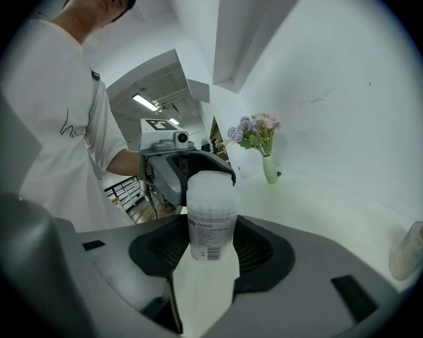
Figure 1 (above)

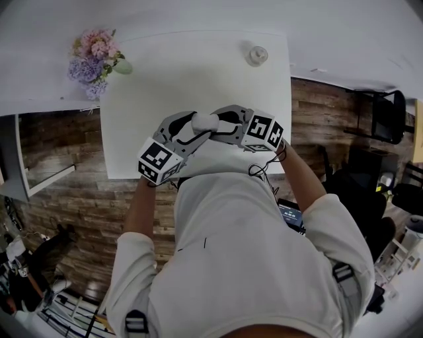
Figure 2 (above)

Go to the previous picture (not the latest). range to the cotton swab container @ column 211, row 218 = 7.3 cm.
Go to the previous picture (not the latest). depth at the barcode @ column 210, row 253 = 8.5 cm.
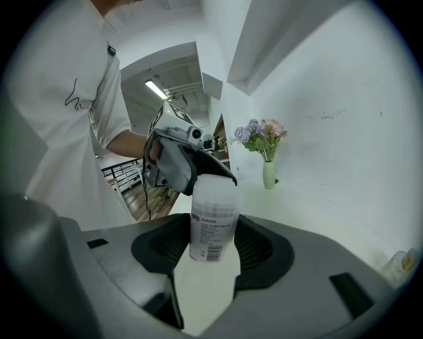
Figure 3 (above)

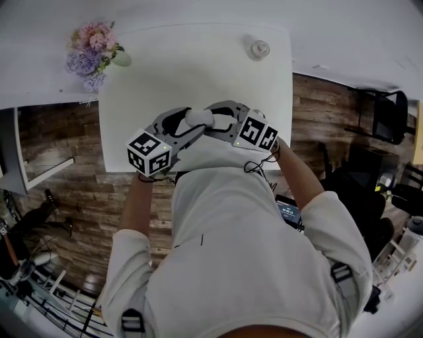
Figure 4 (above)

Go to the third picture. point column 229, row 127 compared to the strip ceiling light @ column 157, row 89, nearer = Point column 229, row 127.
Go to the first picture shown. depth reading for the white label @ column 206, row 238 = 8.0 cm.
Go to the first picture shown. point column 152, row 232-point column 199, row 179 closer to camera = Point column 152, row 232.
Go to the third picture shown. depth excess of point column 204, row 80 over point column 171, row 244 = 69.8 cm.
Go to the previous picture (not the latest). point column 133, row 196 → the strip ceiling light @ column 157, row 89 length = 339.2 cm.
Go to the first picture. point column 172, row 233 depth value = 6.9 cm.
